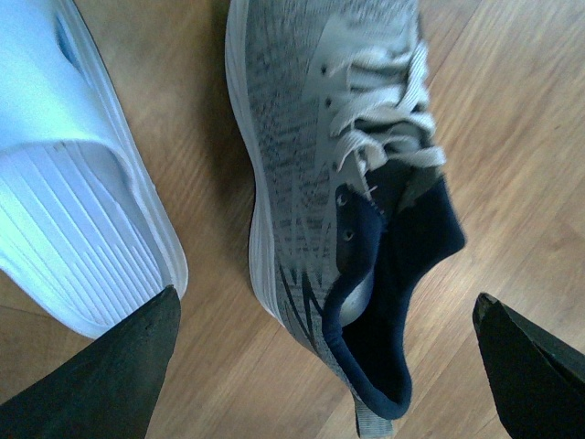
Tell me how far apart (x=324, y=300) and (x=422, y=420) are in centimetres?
31.0

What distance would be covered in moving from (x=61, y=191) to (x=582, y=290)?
50.9cm

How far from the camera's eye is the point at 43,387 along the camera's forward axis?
64 mm

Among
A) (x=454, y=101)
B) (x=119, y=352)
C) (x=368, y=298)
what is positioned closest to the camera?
(x=119, y=352)

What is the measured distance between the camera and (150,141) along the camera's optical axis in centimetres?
20.1

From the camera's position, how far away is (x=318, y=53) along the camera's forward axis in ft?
0.484

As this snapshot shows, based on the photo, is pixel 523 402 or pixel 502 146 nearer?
pixel 523 402

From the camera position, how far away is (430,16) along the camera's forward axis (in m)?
0.234

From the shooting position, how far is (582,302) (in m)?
0.419

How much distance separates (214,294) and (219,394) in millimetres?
92

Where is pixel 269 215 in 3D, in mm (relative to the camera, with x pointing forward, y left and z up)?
(203, 13, 5)

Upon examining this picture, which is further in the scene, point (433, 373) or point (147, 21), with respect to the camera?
point (433, 373)

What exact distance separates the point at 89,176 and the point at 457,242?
0.594 ft

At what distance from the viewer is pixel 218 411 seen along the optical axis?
289mm

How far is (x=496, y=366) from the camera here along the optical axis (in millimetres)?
90

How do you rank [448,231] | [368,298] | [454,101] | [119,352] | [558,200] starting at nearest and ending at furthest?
1. [119,352]
2. [448,231]
3. [368,298]
4. [454,101]
5. [558,200]

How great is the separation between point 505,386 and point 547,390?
1.4cm

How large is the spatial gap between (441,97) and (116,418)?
10.49 inches

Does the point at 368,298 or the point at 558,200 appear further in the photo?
the point at 558,200

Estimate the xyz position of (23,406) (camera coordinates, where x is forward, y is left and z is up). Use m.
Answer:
(0.061, 0.045, -0.030)

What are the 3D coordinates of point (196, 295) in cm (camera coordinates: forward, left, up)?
(24.7, 6.4, -4.8)

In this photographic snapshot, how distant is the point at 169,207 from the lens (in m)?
0.216

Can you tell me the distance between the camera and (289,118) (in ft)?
0.544
